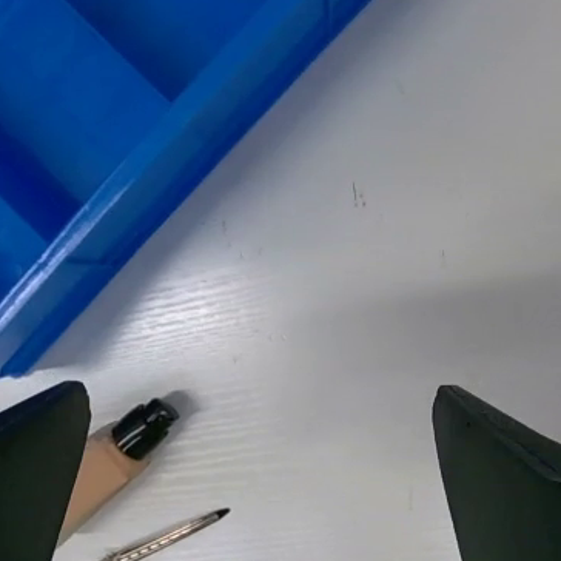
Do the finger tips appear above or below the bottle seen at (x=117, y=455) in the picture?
Above
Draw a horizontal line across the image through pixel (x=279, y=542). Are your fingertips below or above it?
Above
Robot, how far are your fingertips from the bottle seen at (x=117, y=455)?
Approximately 17.8 centimeters
